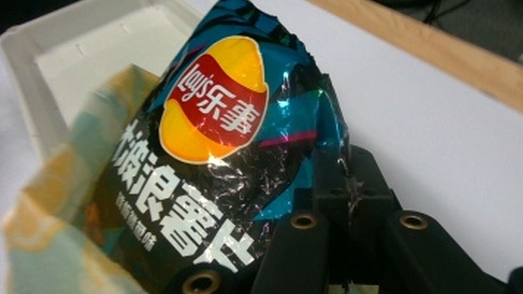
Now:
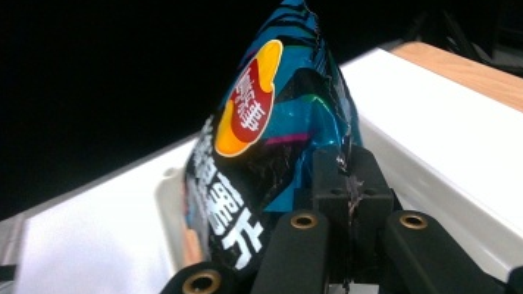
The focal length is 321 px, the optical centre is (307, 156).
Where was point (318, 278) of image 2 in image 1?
on the gripper
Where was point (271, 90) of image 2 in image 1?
moved
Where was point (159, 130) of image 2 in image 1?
hidden
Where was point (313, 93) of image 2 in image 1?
moved
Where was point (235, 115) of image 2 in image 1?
moved
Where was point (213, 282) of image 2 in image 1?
on the gripper
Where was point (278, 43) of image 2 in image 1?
moved
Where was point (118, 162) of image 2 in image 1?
out of view
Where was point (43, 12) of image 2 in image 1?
out of view
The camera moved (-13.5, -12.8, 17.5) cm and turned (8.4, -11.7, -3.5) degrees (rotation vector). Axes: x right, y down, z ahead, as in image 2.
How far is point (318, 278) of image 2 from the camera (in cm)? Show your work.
Same point in image 1: it moves with the camera, so can't triangulate
Depth by eye ≈ 5.7 cm
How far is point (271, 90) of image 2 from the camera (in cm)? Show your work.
Same point in image 1: it moved, so can't triangulate
Depth by eye ≈ 14.1 cm
